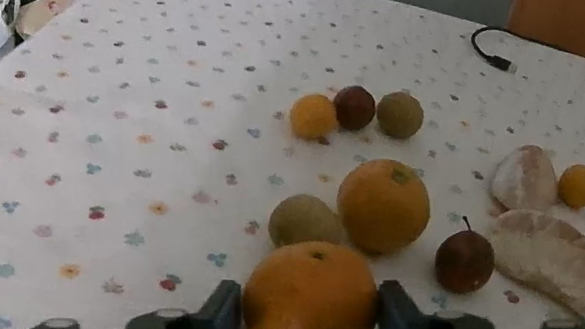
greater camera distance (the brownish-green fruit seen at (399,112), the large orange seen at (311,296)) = the brownish-green fruit
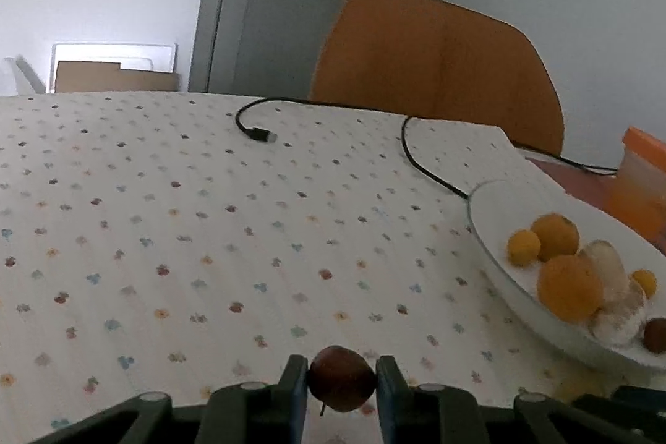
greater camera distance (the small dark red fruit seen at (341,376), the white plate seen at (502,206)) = the white plate
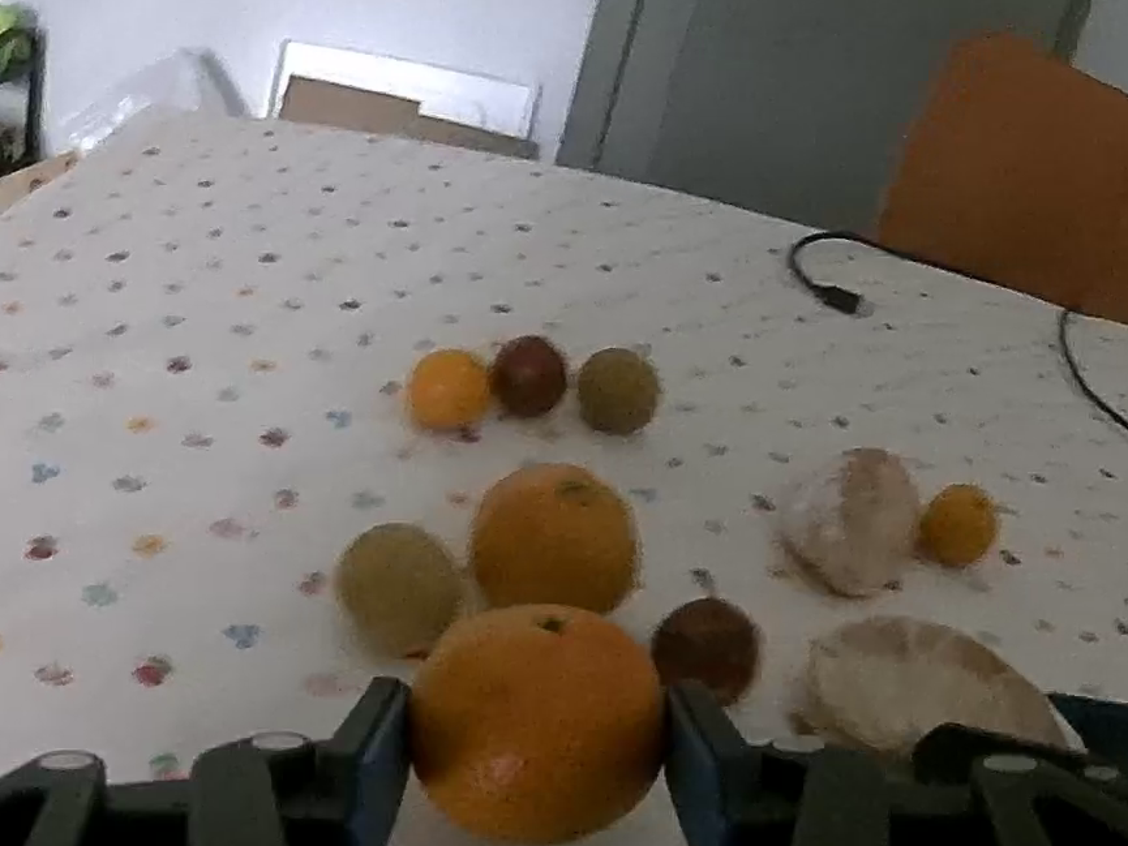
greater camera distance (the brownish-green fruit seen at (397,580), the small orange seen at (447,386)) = the small orange
